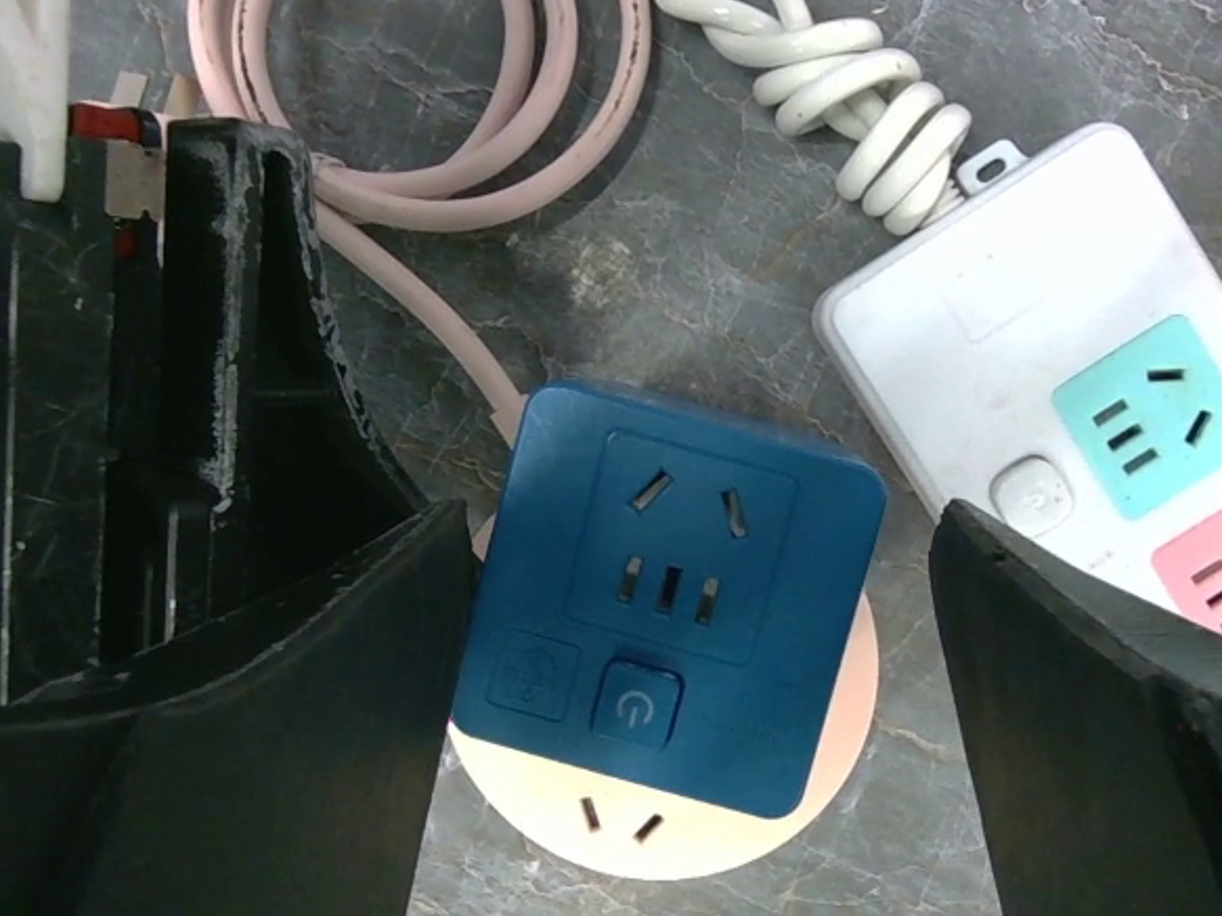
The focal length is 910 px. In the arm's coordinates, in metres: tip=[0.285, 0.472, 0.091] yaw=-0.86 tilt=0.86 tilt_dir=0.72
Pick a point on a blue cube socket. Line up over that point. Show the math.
Blue cube socket: at (688, 518)
Spot straight below the gripper: (702, 517)
Offset right in the picture ≈ -0.002 m
Offset up in the picture ≈ 0.001 m
Picture right, in the arm's axes = (cos(yaw), sin(yaw)) = (cos(-0.86), sin(-0.86)) = (0.652, -0.758)
Picture up, in the arm's axes = (-sin(yaw), cos(yaw)) = (0.758, 0.652)
Move = offset right × picture right + offset up × picture up = -0.002 × (0.652, -0.758) + 0.001 × (0.758, 0.652) = (-0.001, 0.002) m
Target = tip + move = (0.285, 0.472) + (-0.001, 0.002) = (0.284, 0.474) m
Distance to move = √((-0.001)² + 0.002²) = 0.002 m
Lined up before moving (within 0.02 m)? 0.002 < 0.02, so yes
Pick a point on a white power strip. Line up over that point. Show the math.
White power strip: at (1040, 340)
Spot straight below the gripper: (702, 517)
Offset right in the picture ≈ 0.071 m
Offset up in the picture ≈ 0.032 m
Picture right, in the arm's axes = (cos(yaw), sin(yaw)) = (cos(-0.86), sin(-0.86)) = (0.652, -0.758)
Picture up, in the arm's axes = (-sin(yaw), cos(yaw)) = (0.758, 0.652)
Move = offset right × picture right + offset up × picture up = 0.071 × (0.652, -0.758) + 0.032 × (0.758, 0.652) = (0.071, -0.033) m
Target = tip + move = (0.285, 0.472) + (0.071, -0.033) = (0.356, 0.439) m
Distance to move = √(0.071² + (-0.033)²) = 0.078 m
Lined up before moving (within 0.02 m)? 0.078 ≥ 0.02, so no
